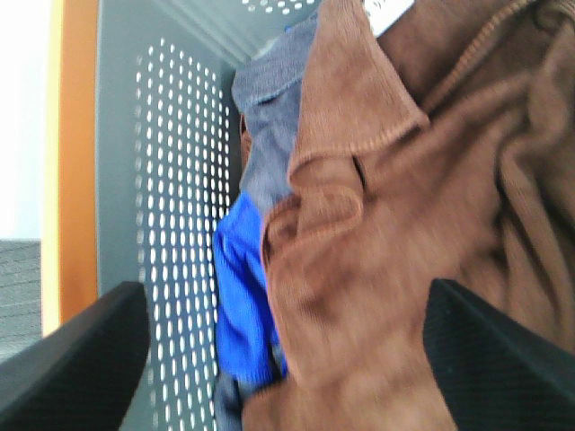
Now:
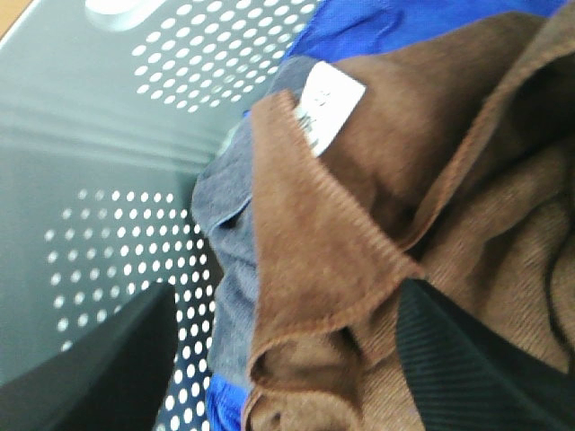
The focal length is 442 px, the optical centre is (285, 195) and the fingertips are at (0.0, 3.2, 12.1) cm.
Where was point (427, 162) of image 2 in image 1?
[437, 68]
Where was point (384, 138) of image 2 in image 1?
[414, 44]
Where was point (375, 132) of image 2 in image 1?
[409, 39]
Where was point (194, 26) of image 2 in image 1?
out of view
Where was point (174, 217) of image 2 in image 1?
[214, 93]
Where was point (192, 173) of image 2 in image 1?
[232, 66]
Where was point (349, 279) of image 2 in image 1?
[373, 125]
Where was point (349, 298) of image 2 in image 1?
[371, 135]
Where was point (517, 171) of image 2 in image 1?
[498, 81]
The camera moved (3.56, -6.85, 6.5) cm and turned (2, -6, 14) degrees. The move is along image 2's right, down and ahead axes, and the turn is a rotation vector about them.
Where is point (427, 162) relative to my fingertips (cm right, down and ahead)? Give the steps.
In image 1: (437, 68)
Lens distortion: small
Corrected for the turn = (437, 68) rotated by (-2, 6, -14) degrees = (453, 40)
Disparity in y = 40 - 162 = -122 px
Pixels from centre = 40 - 195 = -155 px
Depth = (focal length * move down - pixels from centre * move ahead) / disparity = (442 * (-6.85) - (-155) * 6.5) / (-122) = (-3027.7 - (-1007.5)) / (-122) = -2020.2 / (-122) = 16.6 cm
Right of the camera = (x - centre x) * depth / focal length = (427 - 285) * 16.6 / 442 = 5.3 cm
Down from the camera = (y - centre y) * depth / focal length = (162 - 195) * 16.6 / 442 = -1.2 cm
From the fingertips = (right, down, depth) - fingertips = (5.3, -1.2, 16.6) - (0.0, 3.2, 12.1) = (5.3, -4.4, 4.5) cm
Is that point where the fingertips would close? no
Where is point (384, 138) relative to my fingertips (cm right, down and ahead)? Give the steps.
In image 1: (414, 44)
Lens distortion: small
Corrected for the turn = (414, 44) rotated by (-2, 6, -14) degrees = (424, 24)
Disparity in y = 24 - 138 = -114 px
Pixels from centre = 24 - 195 = -171 px
Depth = (focal length * move down - pixels from centre * move ahead) / disparity = (442 * (-6.85) - (-171) * 6.5) / (-114) = (-3027.7 - (-1111.5)) / (-114) = -1916.2 / (-114) = 16.8 cm
Right of the camera = (x - centre x) * depth / focal length = (384 - 285) * 16.8 / 442 = 3.8 cm
Down from the camera = (y - centre y) * depth / focal length = (138 - 195) * 16.8 / 442 = -2.2 cm
From the fingertips = (right, down, depth) - fingertips = (3.8, -2.2, 16.8) - (0.0, 3.2, 12.1) = (3.8, -5.4, 4.7) cm
Is that point where the fingertips would close? no
